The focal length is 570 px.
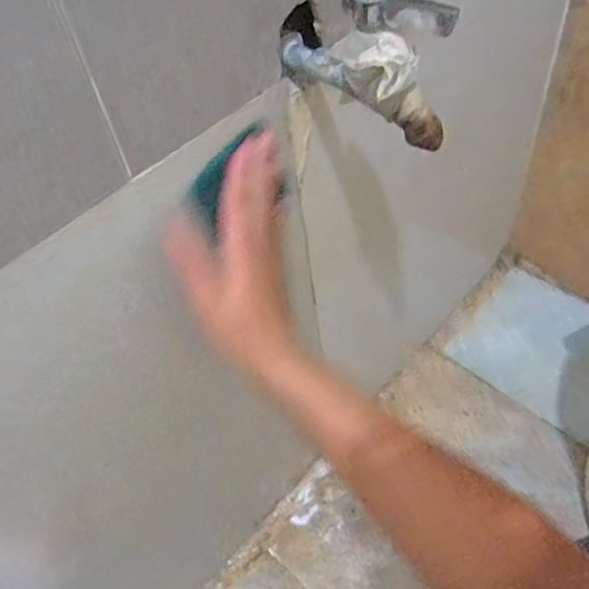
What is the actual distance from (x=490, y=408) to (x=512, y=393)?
0.148 feet

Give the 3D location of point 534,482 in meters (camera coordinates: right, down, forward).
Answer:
(0.322, 0.253, 0.782)

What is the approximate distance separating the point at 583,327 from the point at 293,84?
2.308 feet

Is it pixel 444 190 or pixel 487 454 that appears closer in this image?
pixel 487 454

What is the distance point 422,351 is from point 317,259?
41.1cm

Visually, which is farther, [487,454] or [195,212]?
[487,454]

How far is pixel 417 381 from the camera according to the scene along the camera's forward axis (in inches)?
34.16

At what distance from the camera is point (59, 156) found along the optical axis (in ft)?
0.959

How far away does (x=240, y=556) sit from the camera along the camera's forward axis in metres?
0.750

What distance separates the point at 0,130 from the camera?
0.868 feet

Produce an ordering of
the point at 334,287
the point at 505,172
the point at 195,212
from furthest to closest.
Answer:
the point at 505,172 → the point at 334,287 → the point at 195,212

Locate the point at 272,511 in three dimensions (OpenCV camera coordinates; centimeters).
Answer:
(-3.1, 29.7, 78.2)

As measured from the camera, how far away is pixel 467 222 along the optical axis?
0.988 meters

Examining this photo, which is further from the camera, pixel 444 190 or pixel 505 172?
pixel 444 190

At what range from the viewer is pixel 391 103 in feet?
1.122

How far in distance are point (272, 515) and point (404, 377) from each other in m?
0.282

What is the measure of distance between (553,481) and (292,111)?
2.076ft

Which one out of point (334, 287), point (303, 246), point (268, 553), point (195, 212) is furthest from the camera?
point (268, 553)

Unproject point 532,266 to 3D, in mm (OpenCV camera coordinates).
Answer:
(390, -47, 955)

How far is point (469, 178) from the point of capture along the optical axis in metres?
0.938

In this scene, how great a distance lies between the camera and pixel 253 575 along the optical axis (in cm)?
73.7

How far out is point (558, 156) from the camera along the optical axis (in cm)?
80.8

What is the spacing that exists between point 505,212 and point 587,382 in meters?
0.288
